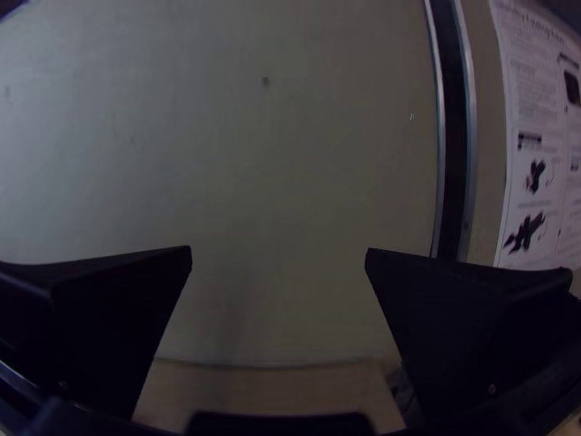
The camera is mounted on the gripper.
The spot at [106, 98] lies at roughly 47.0cm from the camera.
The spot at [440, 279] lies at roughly 6.4cm from the camera.
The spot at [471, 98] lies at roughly 48.6cm from the camera.
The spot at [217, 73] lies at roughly 47.6cm from the camera.
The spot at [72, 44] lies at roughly 42.1cm from the camera.
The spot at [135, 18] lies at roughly 42.6cm from the camera.
